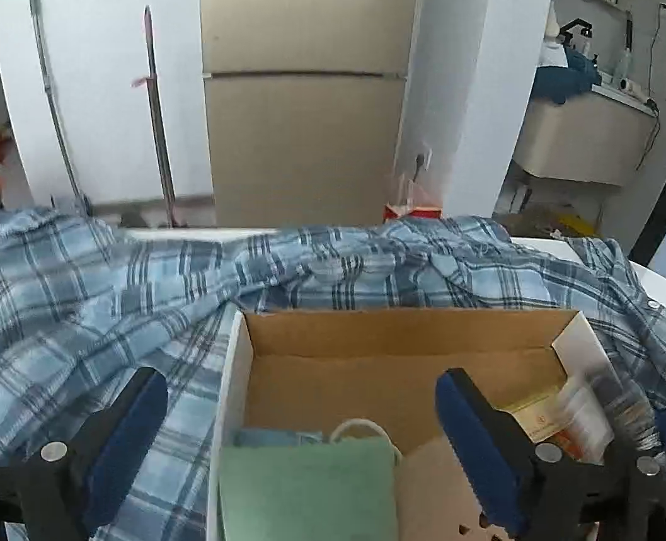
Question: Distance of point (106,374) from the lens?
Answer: 0.203 m

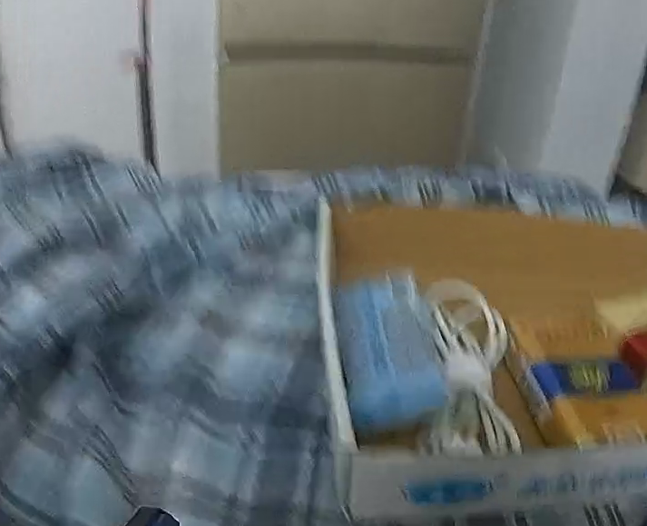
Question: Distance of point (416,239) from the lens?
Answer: 0.327 m

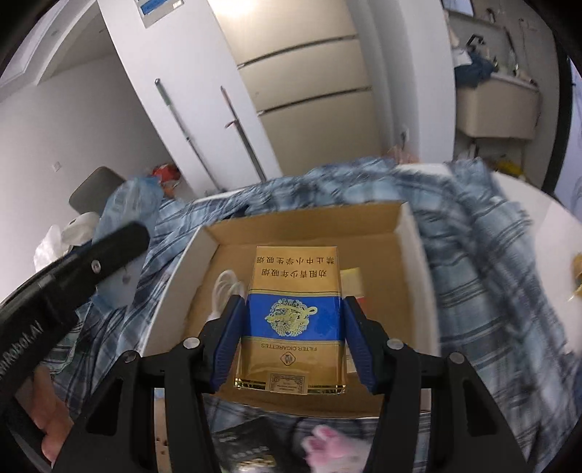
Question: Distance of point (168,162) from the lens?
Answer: 2.862 m

